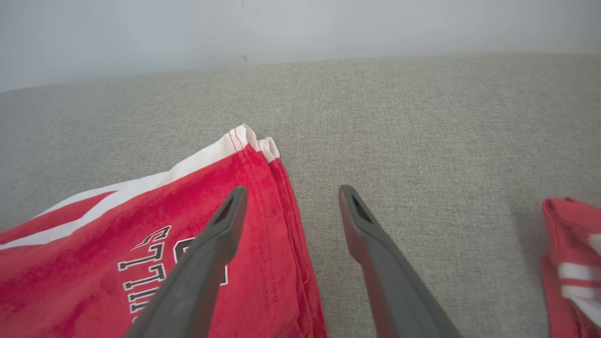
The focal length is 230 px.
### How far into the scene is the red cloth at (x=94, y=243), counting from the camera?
Approximately 154 millimetres.

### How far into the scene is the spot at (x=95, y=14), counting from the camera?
Approximately 365 millimetres.

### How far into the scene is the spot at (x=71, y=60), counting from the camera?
Approximately 446 millimetres.

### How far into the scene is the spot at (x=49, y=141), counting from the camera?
Approximately 252 millimetres.

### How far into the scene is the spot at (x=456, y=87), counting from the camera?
Approximately 202 millimetres.

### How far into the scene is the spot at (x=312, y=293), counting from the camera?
Approximately 134 millimetres.

